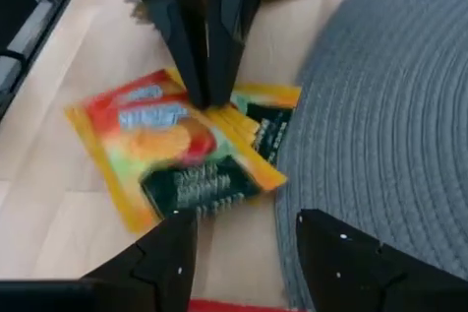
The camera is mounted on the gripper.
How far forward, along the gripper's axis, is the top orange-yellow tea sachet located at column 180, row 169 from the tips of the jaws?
~3.6 centimeters

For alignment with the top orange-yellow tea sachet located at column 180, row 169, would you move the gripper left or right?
Left

